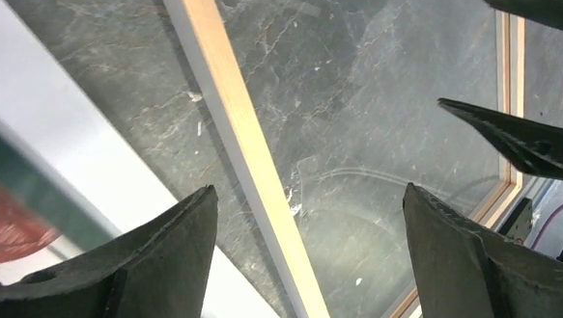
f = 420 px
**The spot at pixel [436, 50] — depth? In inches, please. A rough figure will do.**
14

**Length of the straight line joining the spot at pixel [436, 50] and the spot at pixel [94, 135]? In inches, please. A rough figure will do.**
11

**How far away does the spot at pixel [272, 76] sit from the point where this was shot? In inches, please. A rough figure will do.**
10

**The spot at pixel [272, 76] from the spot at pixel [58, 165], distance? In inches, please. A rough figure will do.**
5

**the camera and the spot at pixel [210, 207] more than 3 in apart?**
yes

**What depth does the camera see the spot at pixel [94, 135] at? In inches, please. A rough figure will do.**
7

